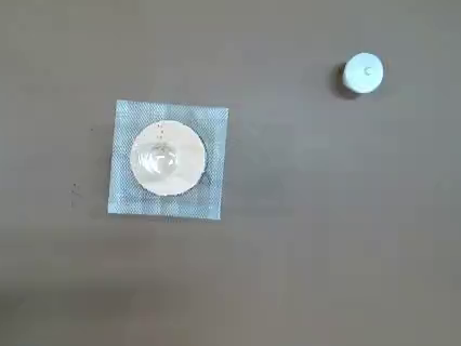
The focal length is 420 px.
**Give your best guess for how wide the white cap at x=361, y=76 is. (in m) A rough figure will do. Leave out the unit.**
0.05

